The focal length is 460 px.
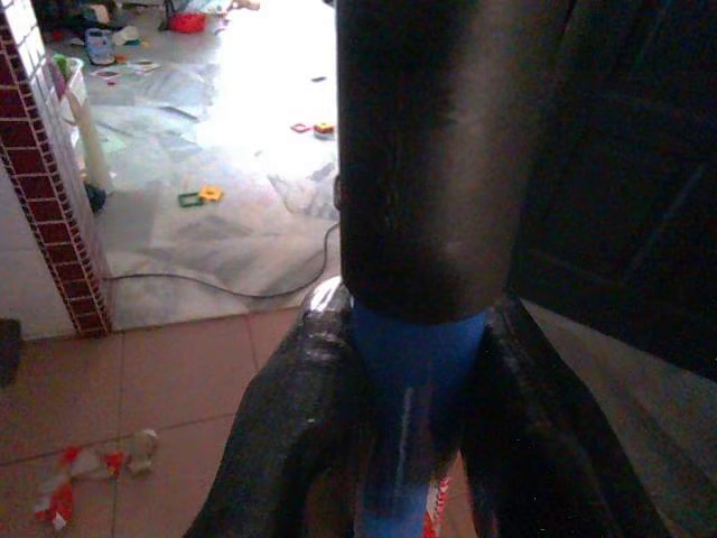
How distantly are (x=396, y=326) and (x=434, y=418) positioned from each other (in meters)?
0.02

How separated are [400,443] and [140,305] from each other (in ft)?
3.68

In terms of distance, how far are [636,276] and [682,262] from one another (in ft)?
0.31

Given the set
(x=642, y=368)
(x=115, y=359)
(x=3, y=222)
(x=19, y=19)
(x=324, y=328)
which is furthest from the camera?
(x=642, y=368)

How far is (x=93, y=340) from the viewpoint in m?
0.98

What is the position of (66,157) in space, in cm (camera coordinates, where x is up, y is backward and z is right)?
(19.4, -83.7, -54.4)

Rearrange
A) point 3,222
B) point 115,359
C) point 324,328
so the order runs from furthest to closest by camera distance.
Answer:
1. point 115,359
2. point 3,222
3. point 324,328

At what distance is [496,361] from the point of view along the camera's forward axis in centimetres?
6.8

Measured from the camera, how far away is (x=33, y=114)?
70.2cm

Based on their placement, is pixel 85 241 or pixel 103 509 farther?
pixel 85 241

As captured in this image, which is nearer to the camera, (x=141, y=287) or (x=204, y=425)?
(x=204, y=425)

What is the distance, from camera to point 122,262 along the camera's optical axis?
1.16 m

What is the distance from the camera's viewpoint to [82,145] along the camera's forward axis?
1242mm

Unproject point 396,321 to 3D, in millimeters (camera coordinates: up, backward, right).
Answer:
(-8, -62, 5)

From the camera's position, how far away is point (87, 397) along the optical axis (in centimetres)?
88.2

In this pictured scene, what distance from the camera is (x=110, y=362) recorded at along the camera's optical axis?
944 mm

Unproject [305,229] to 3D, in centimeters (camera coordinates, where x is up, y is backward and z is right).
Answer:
(9.9, -135.4, -16.2)

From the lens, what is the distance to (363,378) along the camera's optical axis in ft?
0.22

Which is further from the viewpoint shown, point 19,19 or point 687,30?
point 687,30

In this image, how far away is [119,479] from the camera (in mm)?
789

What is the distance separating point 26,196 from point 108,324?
32.8 centimetres

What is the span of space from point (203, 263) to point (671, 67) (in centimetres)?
112.8

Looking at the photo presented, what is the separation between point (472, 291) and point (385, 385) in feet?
0.07
